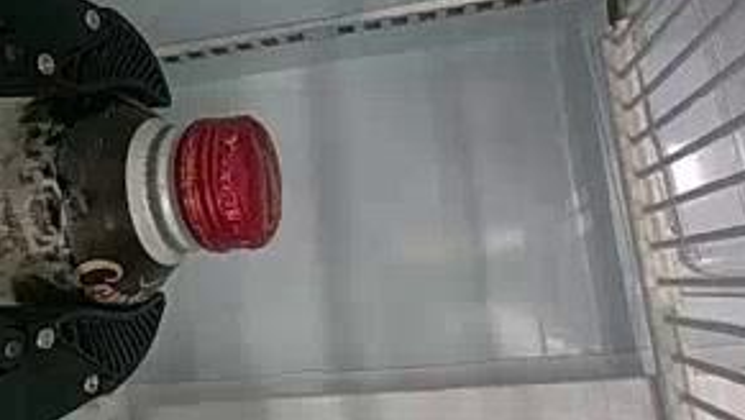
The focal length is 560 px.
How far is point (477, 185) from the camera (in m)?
0.299
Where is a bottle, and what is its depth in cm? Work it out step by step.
Pixel: (52, 198)
Endpoints: (79, 101), (79, 300)
Size in the image = 300 - 101 = 199 px
Physical size ≈ 5.1 cm
Distance = focal length × physical size / size in the image = 560 × 5.1 / 199 = 14.4 cm
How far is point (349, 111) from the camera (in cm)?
31.6
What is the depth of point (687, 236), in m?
0.214
